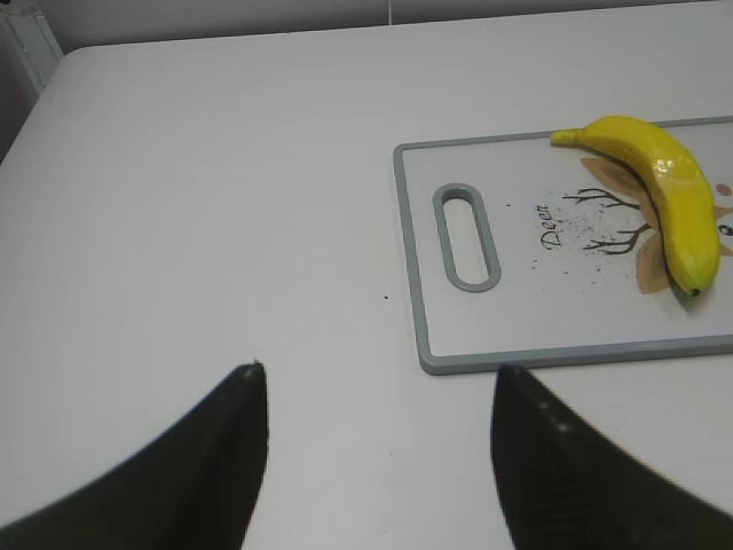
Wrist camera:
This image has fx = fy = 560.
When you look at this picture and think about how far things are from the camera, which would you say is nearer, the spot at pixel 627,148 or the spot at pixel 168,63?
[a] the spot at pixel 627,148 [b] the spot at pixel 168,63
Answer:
a
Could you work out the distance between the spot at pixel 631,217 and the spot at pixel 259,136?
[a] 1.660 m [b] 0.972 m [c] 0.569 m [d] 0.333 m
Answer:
d
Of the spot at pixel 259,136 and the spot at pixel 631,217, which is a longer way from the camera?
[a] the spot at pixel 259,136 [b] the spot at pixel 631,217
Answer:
a
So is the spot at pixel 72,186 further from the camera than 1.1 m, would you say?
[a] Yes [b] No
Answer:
b
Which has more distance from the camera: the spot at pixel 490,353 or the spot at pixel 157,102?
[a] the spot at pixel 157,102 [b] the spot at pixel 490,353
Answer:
a
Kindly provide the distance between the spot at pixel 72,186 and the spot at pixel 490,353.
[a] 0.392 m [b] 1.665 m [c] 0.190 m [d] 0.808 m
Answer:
a
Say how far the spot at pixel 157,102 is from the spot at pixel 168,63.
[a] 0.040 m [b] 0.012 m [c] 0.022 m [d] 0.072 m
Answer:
d
